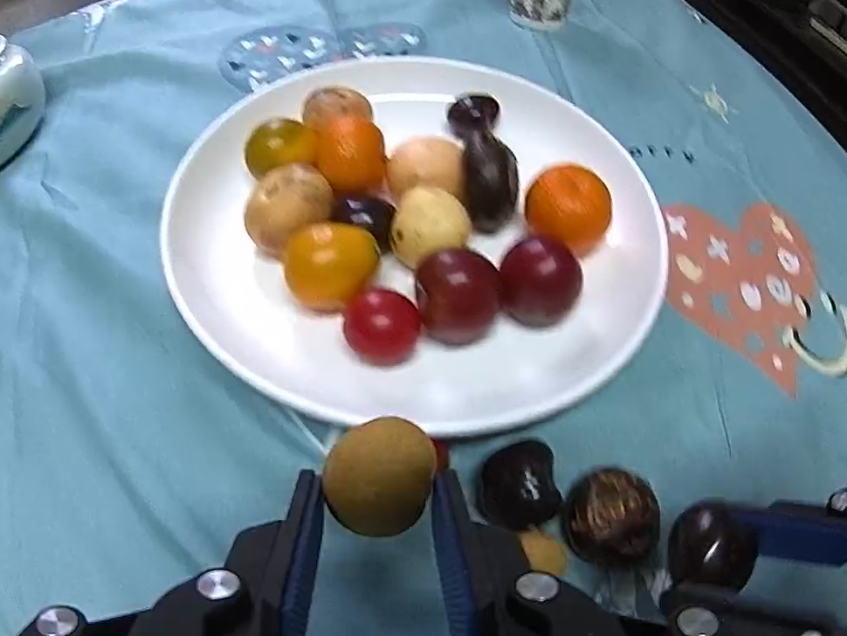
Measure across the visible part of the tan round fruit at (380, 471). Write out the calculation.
Real span ≈ 2.8 cm
Opposite edges: (354, 532), (403, 419)
Span in pixels = √((403 - 354)² + (532 - 419)²) = 123 px
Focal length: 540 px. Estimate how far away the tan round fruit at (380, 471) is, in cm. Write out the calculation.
Distance = focal length · real span / span in pixels = 540 · 2.8 / 123 = 12.3 cm
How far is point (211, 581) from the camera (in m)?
0.080
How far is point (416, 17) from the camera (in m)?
0.403
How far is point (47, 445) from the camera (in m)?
0.218
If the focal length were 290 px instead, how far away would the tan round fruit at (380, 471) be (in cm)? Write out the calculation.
Distance = focal length · real span / span in pixels = 290 · 2.8 / 123 = 6.6 cm
